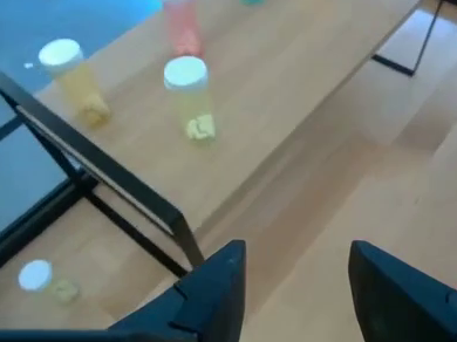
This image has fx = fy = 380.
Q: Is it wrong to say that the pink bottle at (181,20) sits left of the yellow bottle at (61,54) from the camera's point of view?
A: yes
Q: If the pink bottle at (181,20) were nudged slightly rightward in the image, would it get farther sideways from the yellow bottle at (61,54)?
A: yes
